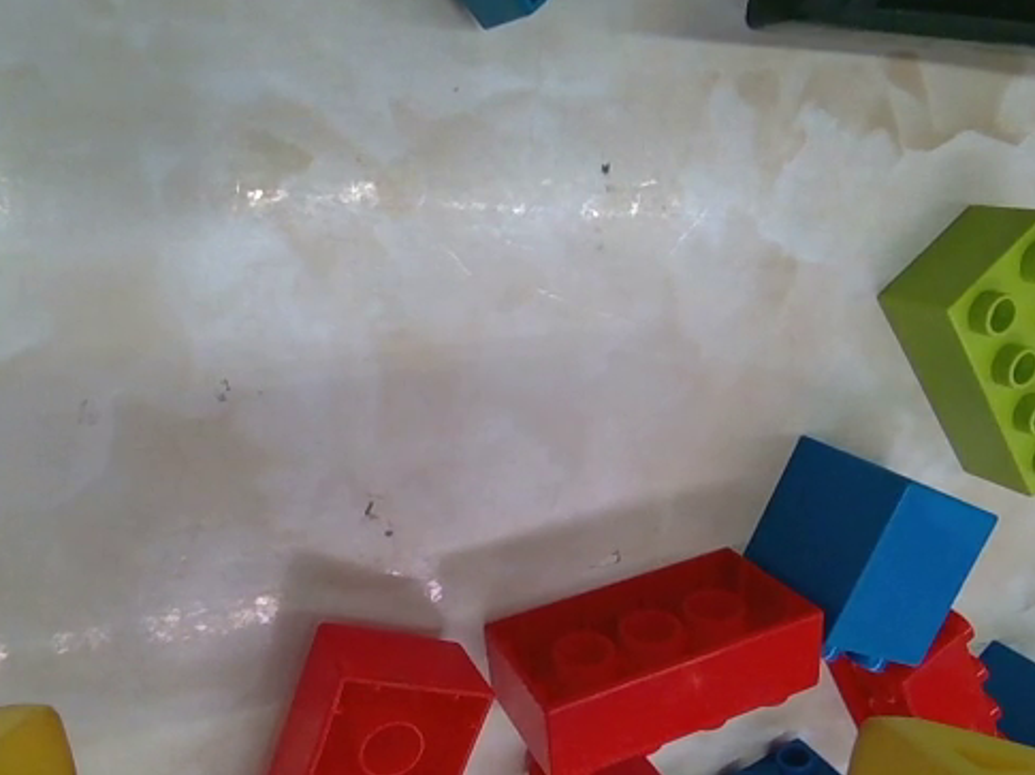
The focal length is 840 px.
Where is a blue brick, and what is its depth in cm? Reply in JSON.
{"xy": [882, 549], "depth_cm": 17.2}
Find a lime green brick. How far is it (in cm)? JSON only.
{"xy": [991, 314], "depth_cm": 18.0}
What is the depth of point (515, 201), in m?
0.155
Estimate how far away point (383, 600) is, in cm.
17.2
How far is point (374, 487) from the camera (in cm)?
16.4
